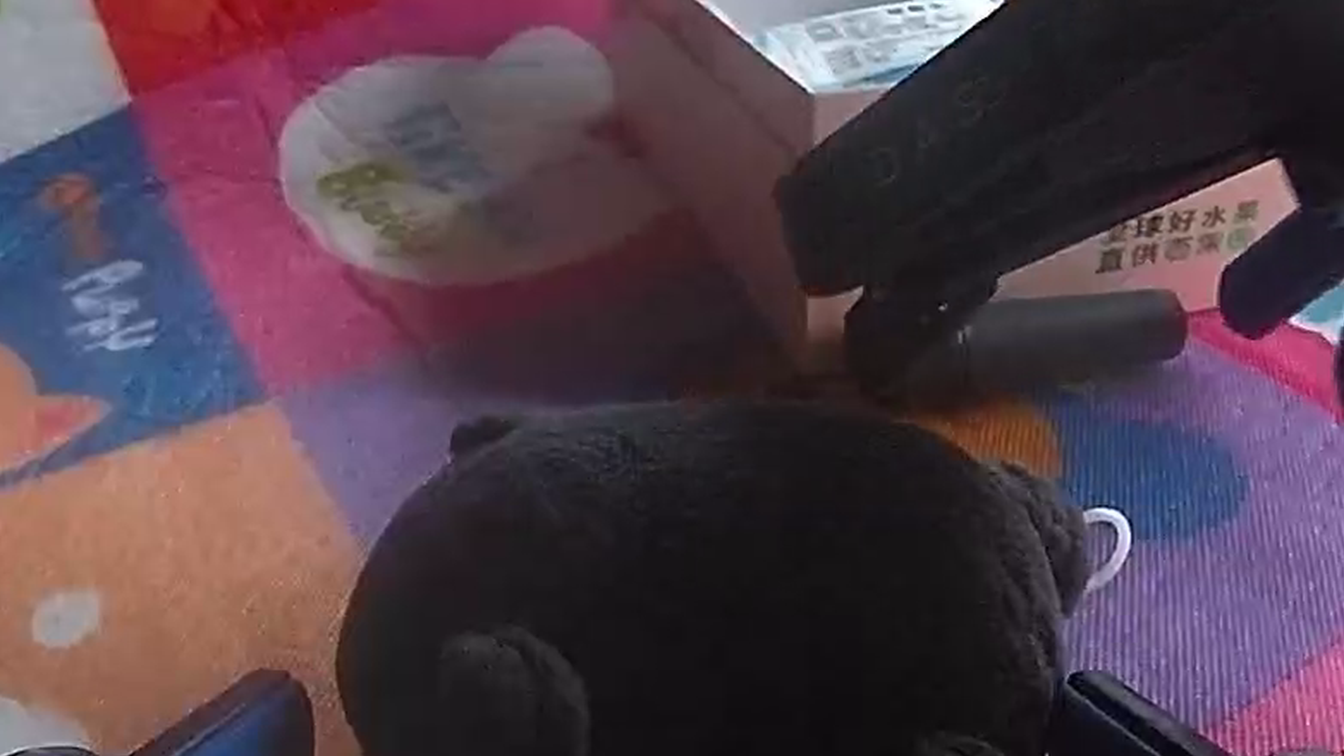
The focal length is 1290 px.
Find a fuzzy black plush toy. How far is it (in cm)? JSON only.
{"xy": [707, 617], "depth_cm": 12.1}
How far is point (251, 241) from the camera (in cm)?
39.1
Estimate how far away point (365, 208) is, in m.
0.408
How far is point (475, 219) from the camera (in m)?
0.392
